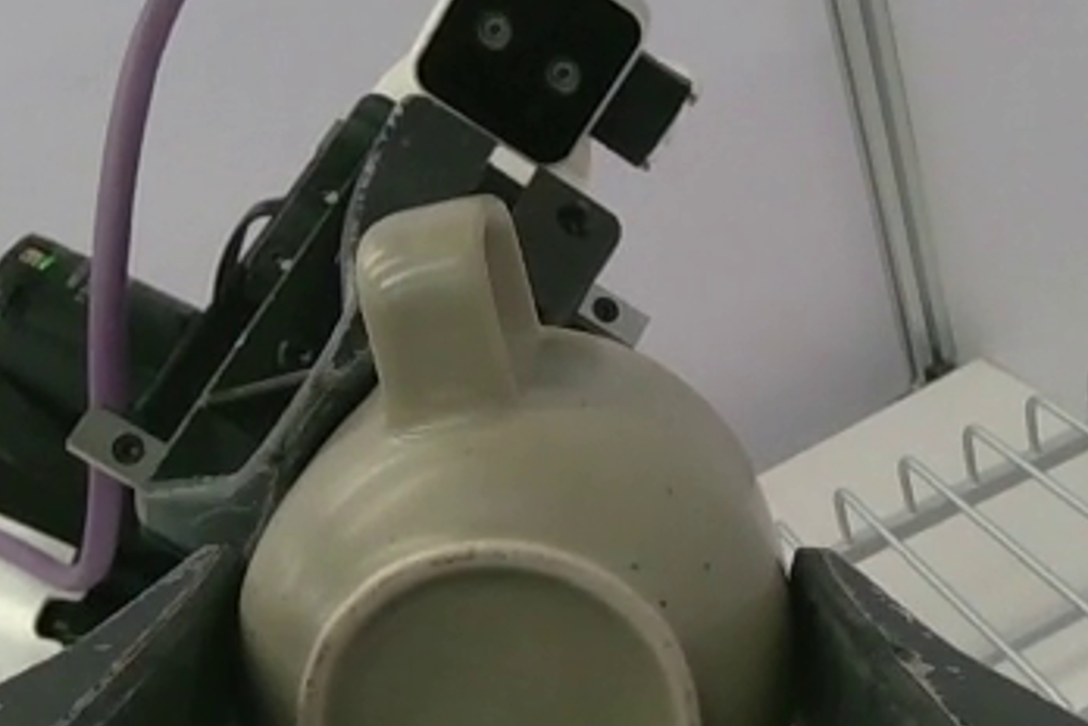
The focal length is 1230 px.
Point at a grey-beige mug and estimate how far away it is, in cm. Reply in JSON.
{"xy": [517, 668], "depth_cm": 11.5}
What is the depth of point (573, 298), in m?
0.23
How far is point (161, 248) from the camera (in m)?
0.75
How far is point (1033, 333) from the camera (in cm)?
84.5
